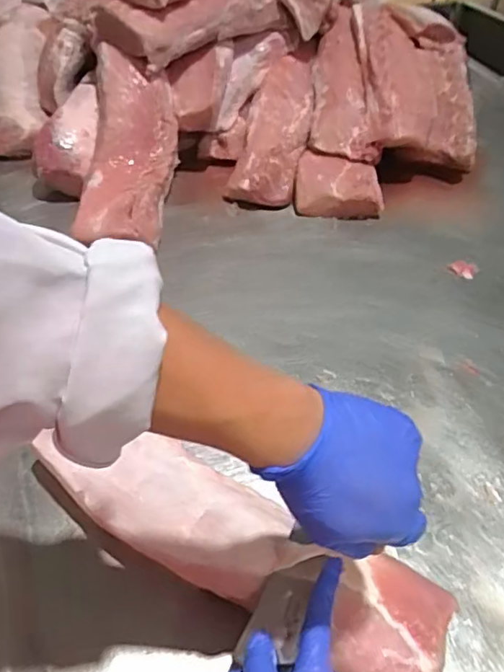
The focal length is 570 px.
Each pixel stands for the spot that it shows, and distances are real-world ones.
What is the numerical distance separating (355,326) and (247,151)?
1.340ft

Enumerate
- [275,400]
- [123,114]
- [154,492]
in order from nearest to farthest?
[275,400] → [154,492] → [123,114]

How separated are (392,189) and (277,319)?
38.8 cm

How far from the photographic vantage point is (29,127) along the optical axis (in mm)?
985

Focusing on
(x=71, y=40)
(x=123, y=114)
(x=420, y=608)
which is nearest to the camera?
(x=420, y=608)

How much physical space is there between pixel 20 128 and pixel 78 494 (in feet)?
2.306

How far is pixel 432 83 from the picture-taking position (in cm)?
101.8

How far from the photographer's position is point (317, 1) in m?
1.015

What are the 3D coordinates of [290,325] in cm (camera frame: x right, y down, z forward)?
(5.1, -1.4, 76.2)

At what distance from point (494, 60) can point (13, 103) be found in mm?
1527

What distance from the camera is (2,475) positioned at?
0.591 m

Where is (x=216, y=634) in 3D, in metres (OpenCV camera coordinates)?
(-0.030, 0.257, 0.492)

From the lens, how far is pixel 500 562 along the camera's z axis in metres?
0.557

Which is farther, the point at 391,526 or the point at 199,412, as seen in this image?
the point at 391,526

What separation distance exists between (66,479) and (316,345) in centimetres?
35.3

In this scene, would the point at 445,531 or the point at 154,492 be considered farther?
the point at 445,531

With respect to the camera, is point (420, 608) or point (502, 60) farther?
point (502, 60)

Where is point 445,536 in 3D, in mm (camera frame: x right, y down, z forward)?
(192, 200, 569)

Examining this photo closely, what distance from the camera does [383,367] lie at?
71.5 centimetres

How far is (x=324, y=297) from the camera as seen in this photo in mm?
801

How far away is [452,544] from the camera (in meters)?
0.565

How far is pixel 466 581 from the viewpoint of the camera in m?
0.545

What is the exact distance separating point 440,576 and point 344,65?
0.865 metres
